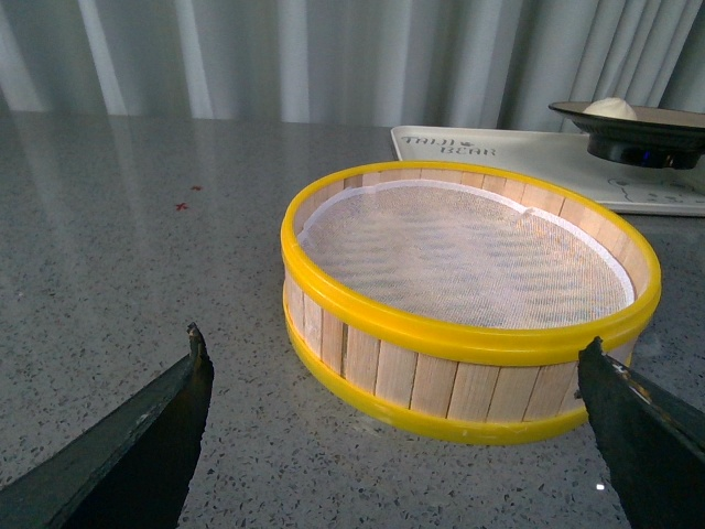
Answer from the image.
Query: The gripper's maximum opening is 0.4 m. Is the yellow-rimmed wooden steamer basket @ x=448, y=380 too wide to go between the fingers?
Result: no
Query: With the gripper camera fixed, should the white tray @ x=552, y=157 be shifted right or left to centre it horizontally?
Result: left
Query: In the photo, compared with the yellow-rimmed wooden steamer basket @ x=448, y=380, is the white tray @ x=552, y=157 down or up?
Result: up
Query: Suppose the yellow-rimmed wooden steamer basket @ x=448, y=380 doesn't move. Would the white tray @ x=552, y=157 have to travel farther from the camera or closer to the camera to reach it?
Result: closer
